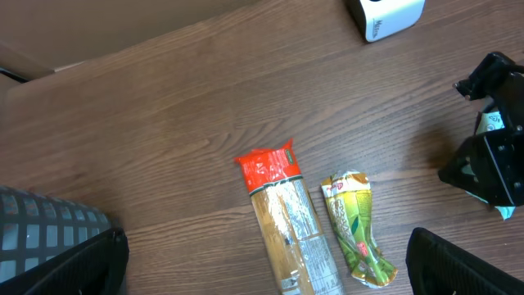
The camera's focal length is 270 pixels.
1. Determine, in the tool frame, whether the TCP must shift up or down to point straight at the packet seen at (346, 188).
For pointing at the packet seen at (346, 188), the required vertical shift in gripper coordinates is down.
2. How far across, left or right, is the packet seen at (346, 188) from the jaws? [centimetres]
Roughly 10cm to the right for the packet seen at (346, 188).
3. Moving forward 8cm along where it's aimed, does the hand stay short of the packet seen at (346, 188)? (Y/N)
Y
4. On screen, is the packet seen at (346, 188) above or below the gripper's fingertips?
The packet seen at (346, 188) appears above the gripper's fingertips in the 2D image.
